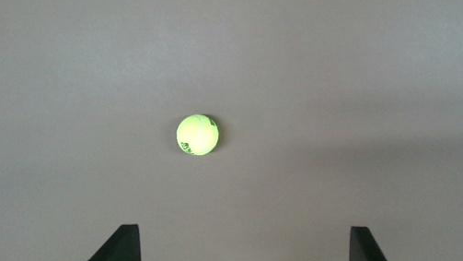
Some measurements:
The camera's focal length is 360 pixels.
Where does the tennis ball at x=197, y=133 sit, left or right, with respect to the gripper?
left
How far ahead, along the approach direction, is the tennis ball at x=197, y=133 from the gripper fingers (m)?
about 0.416 metres
